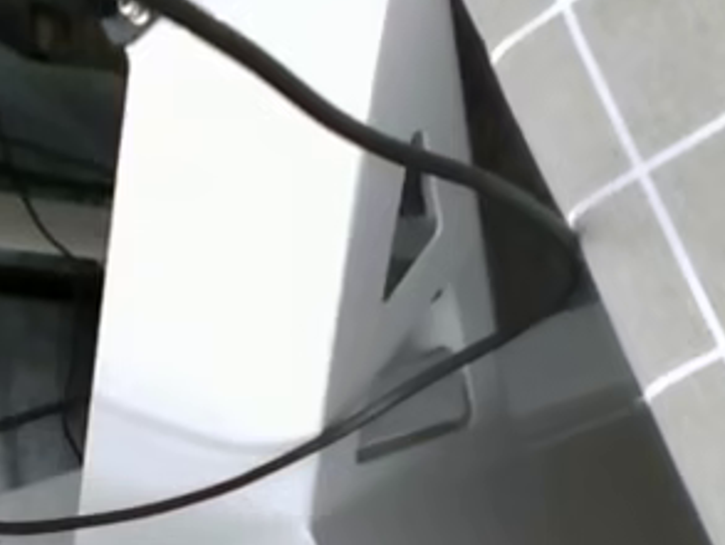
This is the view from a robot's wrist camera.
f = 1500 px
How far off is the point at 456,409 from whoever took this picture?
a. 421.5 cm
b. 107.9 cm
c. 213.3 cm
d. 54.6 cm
d

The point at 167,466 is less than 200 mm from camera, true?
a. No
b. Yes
a

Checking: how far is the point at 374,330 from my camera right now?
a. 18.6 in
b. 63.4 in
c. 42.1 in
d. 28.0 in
a

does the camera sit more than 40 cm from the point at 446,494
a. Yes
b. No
a

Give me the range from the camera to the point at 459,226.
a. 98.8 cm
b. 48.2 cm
b

